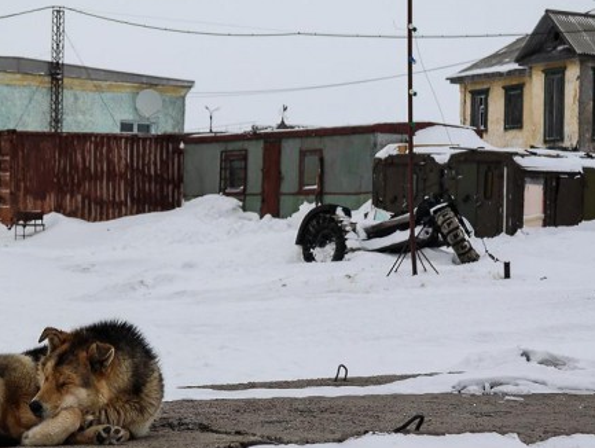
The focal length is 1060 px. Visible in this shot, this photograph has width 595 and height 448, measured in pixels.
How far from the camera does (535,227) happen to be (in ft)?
86.9

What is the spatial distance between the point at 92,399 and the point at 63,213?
29457mm

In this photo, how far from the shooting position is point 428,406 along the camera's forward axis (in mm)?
7915

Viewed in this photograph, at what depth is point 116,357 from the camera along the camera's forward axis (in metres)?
5.79

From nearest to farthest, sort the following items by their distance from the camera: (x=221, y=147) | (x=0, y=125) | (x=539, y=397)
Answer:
1. (x=539, y=397)
2. (x=221, y=147)
3. (x=0, y=125)

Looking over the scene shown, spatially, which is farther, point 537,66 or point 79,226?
point 537,66

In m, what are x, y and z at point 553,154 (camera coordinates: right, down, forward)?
(6.74, -1.83, 27.84)

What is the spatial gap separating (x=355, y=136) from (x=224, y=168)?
5.81 m

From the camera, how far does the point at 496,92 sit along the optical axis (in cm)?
4166

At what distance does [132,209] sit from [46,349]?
29.4m

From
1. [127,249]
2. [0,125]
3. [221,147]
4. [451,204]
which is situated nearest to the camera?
[451,204]

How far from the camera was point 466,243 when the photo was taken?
2211 cm

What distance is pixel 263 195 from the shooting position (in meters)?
32.1

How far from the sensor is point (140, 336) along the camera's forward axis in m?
6.16

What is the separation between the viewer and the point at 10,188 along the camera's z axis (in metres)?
33.9

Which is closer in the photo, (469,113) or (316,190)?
(316,190)

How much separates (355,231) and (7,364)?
1800 centimetres

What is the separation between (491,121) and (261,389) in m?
33.6

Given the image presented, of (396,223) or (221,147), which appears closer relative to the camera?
(396,223)

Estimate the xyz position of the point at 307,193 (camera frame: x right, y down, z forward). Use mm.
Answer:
(280, -899, 30746)

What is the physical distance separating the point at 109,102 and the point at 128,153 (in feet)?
31.9

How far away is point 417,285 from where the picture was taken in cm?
1966

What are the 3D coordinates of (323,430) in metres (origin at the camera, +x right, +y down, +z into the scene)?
(0.16, 1.24, 6.30)
